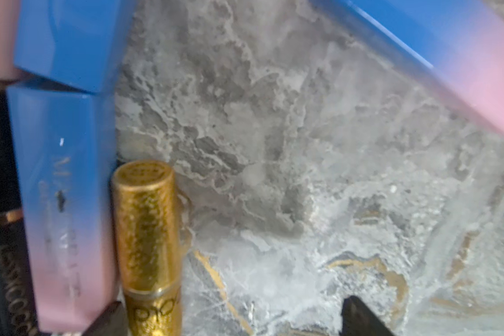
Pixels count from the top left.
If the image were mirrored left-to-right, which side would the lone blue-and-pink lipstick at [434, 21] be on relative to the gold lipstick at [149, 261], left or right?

left

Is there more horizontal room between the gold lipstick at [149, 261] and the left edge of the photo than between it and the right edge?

no

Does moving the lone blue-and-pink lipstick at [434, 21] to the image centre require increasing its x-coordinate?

no

